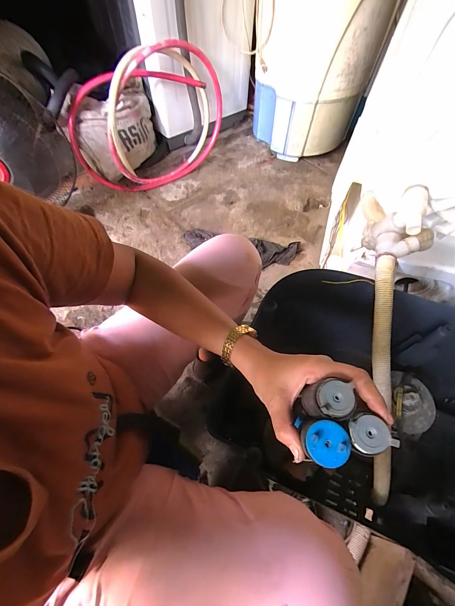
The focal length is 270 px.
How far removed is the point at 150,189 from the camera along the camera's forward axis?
1267mm

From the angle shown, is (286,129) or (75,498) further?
(286,129)

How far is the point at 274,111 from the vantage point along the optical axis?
1.249 metres

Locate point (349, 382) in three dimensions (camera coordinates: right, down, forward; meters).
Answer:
(0.101, 0.066, 0.218)

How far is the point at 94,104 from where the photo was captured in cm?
102.5

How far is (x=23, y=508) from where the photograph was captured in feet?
0.604

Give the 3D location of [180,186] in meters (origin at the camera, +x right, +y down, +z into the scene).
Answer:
(-0.216, -0.545, 1.274)

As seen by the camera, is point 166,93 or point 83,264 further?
point 166,93

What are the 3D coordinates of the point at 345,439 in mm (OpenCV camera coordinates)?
(92, 106, 204)

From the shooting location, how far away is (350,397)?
0.213m

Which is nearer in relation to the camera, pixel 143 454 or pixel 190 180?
pixel 143 454

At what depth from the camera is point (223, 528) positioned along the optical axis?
0.912ft

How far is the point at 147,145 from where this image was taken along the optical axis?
4.013 feet

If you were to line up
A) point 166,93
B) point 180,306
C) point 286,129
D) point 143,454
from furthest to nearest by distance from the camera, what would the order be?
point 286,129, point 166,93, point 143,454, point 180,306

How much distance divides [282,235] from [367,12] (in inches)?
29.97

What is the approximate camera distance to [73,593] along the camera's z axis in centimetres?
29.4

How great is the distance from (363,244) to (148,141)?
1.049 metres

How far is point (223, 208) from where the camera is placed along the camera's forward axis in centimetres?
122.9

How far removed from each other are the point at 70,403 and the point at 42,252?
5.19 inches

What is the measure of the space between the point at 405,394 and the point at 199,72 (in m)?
1.285

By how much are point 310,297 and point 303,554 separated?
460 millimetres

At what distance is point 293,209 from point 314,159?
0.397 metres

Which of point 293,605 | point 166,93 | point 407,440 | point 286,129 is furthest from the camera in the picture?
point 286,129
